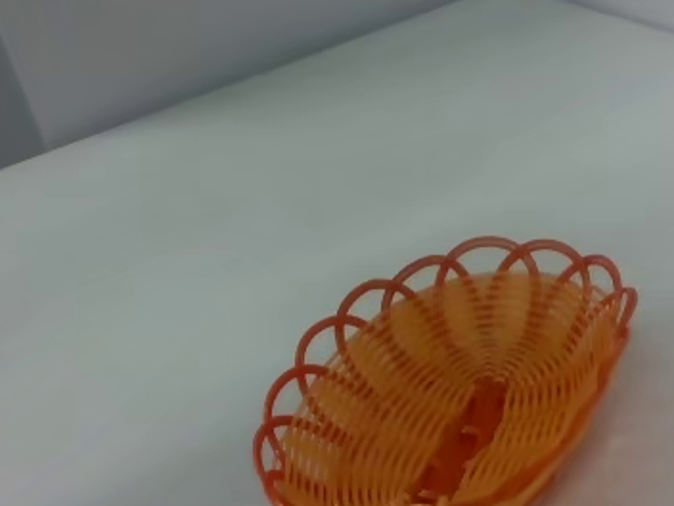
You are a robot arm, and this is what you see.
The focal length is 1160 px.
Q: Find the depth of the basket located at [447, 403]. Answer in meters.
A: 0.45 meters
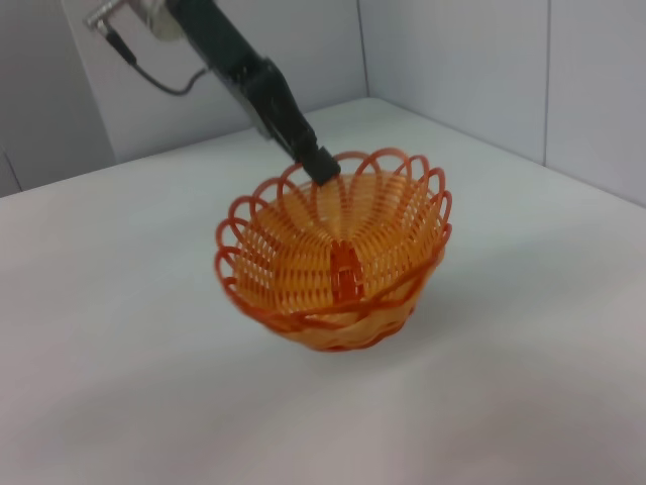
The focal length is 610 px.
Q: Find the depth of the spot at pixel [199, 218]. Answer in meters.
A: 0.67 meters
